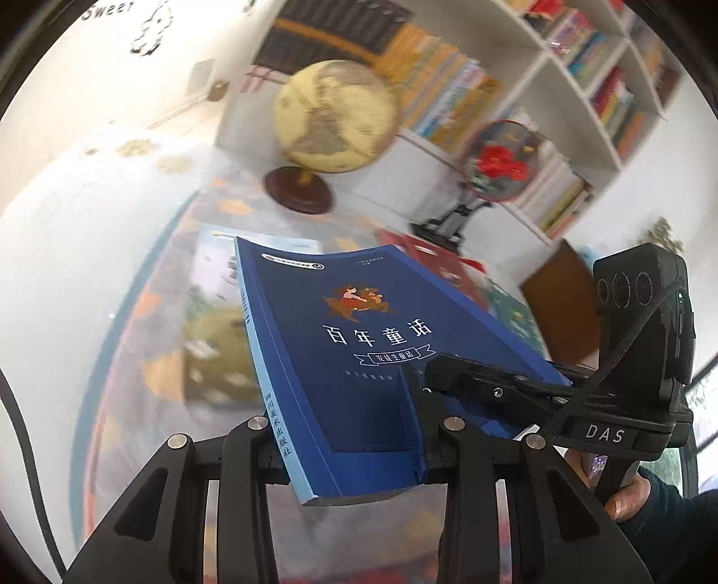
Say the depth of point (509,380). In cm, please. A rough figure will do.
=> 11 centimetres
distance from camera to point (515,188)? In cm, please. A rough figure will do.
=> 53 centimetres
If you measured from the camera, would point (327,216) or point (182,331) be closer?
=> point (182,331)
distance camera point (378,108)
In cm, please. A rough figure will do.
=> 31 centimetres
